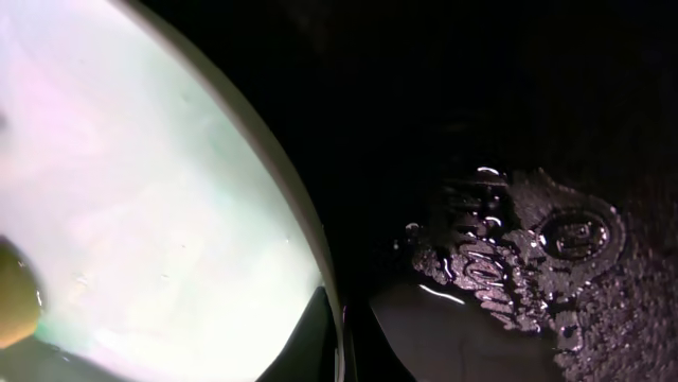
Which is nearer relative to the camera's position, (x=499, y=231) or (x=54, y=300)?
(x=499, y=231)

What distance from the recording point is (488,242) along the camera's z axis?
0.272ft

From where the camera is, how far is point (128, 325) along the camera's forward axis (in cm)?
14.0

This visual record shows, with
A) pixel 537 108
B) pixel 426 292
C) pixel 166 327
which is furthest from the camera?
pixel 166 327

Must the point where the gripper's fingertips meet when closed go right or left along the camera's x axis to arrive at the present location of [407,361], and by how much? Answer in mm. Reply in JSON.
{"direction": "right", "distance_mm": 23}

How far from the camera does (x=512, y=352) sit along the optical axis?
0.096 meters

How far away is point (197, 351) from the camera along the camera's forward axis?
135 millimetres

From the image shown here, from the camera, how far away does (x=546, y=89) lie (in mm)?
67

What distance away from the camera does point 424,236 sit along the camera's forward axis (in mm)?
88

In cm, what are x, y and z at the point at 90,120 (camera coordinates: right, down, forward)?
(-7.4, -2.1, 10.3)

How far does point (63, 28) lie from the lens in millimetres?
91

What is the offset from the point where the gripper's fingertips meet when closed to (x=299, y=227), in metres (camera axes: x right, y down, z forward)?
(-0.010, -0.024, 0.001)

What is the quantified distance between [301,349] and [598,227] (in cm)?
7.0

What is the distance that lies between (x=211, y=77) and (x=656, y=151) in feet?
0.322

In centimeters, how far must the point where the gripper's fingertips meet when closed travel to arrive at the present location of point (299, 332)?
2.9

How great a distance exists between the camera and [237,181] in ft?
0.320

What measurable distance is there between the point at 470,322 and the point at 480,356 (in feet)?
0.045

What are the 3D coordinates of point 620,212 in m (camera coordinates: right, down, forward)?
(0.062, 0.005, 0.074)

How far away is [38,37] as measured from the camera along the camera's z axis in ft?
0.310

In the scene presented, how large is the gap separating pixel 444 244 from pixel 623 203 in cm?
3.8

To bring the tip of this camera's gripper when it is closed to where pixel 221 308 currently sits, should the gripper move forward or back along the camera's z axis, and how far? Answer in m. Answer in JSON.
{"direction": "forward", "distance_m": 0.025}

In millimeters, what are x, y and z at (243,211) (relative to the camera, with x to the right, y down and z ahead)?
(-27, 6, 101)

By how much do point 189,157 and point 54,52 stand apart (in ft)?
0.156

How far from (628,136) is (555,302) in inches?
1.74

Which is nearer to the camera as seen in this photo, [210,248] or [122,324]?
[210,248]

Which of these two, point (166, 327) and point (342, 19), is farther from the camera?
point (166, 327)

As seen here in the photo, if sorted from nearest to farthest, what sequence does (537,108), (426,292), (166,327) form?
1. (537,108)
2. (426,292)
3. (166,327)
